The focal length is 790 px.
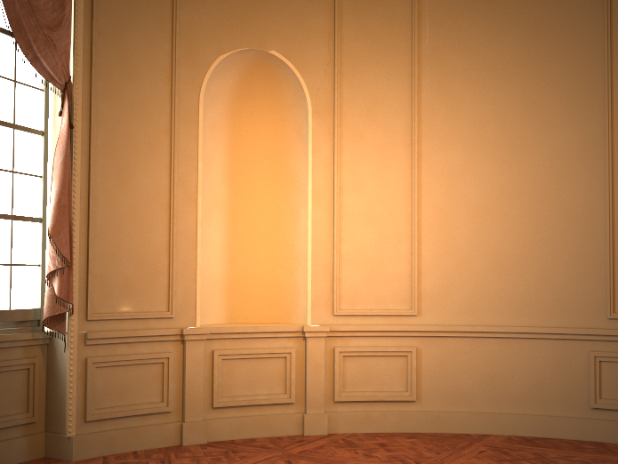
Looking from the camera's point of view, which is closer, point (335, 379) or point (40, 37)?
point (40, 37)

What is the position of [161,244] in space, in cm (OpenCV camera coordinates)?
(-112, 9, 601)

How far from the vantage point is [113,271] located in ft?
18.9

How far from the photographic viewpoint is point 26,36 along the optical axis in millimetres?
5338

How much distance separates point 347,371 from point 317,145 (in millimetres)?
1894

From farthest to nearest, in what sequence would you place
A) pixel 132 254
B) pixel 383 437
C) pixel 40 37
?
1. pixel 383 437
2. pixel 132 254
3. pixel 40 37

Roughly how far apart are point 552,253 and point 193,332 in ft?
9.68

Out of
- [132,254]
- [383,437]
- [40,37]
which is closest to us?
[40,37]

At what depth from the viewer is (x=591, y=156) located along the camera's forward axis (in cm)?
631

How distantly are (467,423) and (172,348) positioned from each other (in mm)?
2480

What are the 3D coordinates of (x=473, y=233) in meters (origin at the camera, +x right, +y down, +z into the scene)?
(1.38, 0.01, 6.57)

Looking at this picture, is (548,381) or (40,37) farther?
(548,381)

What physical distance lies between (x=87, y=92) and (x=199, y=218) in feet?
4.12

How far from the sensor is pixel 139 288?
5890mm

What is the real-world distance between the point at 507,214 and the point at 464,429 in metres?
1.81

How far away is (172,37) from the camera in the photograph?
6.14m

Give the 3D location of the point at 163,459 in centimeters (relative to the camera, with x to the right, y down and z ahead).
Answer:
(-102, 160, 553)

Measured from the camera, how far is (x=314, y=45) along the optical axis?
6.62 meters

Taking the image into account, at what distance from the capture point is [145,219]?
5.94 meters

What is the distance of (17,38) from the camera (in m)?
5.30

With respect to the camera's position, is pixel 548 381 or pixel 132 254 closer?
pixel 132 254

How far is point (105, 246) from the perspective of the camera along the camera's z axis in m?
5.73

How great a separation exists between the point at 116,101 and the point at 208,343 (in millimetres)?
1965
